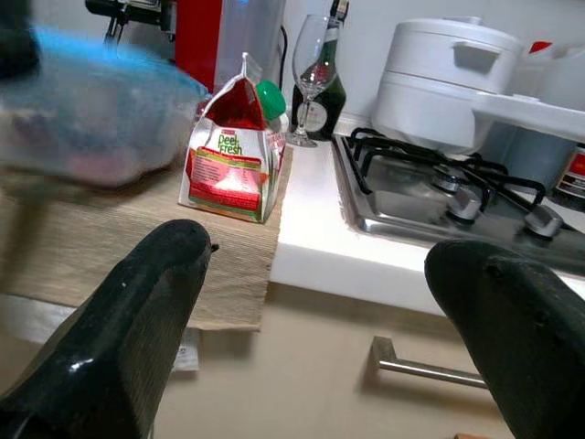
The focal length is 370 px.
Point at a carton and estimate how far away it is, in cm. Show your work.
Pixel: (232, 155)
Edge pixels: (223, 215), (252, 60)
Span in pixels = √((252 − 223)² + (215 − 60)²) = 158 px
Physical span ≈ 11.0 cm
Depth = focal length × physical span ÷ span in pixels = 370 × 11.0 ÷ 158 = 25.8 cm
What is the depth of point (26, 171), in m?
0.247
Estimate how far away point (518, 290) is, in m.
0.069
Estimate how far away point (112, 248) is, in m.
0.257
